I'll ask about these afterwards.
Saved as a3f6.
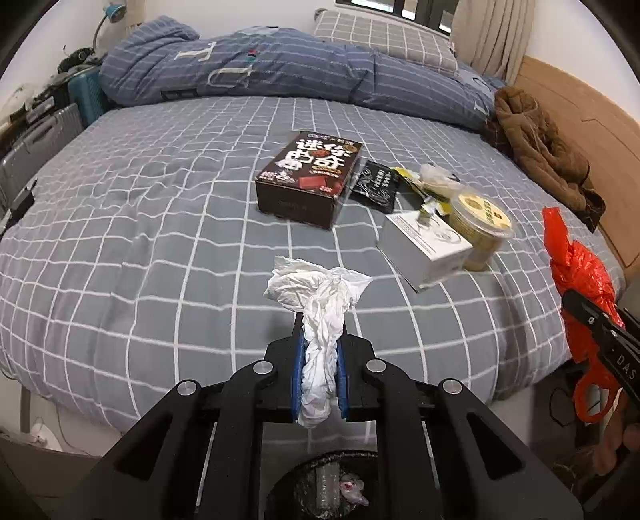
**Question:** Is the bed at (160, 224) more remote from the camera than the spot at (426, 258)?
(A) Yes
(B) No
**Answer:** (A)

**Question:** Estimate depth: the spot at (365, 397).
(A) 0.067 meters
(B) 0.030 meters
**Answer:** (A)

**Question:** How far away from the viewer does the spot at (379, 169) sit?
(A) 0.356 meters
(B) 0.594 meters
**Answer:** (A)

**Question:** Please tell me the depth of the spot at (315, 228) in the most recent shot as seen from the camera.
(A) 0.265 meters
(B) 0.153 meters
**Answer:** (A)

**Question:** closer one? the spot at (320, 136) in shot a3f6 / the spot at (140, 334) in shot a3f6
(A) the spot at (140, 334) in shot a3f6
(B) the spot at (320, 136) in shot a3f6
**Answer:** (A)

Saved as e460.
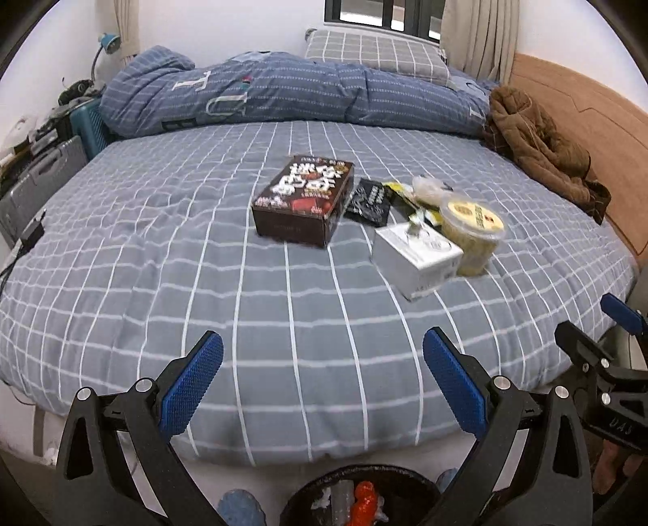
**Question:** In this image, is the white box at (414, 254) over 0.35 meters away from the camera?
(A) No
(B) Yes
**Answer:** (A)

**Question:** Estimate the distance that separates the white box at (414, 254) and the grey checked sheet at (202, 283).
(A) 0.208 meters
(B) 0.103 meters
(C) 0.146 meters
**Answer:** (A)

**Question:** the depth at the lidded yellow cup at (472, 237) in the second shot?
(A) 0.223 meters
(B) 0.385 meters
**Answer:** (A)

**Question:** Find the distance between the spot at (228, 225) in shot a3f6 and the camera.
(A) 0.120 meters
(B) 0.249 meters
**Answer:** (B)

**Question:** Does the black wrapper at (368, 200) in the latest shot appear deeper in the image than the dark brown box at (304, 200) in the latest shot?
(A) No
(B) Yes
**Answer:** (B)

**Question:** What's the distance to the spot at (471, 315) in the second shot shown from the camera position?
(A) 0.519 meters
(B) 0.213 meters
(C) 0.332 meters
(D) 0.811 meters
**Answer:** (B)

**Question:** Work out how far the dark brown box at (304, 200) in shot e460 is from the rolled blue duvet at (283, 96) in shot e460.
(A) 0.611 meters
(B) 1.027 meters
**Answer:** (A)

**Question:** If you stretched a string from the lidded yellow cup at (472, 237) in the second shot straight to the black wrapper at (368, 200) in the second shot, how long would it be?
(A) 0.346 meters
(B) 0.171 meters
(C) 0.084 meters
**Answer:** (B)

